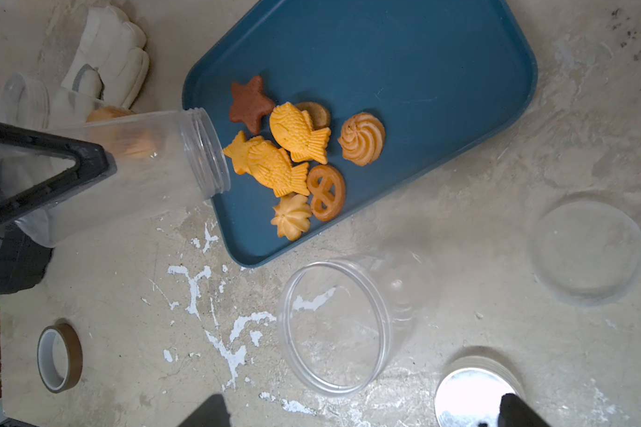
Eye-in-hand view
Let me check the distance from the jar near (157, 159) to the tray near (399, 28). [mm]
210
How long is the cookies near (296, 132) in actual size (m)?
0.061
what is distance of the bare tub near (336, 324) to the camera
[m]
0.157
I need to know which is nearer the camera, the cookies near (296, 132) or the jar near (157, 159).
jar
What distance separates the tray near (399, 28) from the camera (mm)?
261
